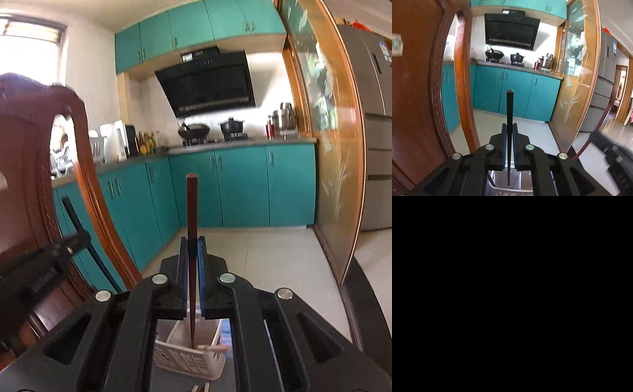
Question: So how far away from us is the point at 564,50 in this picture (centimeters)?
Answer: 149

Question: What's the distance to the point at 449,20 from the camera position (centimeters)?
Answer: 13

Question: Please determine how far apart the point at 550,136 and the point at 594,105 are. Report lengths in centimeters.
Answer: 92

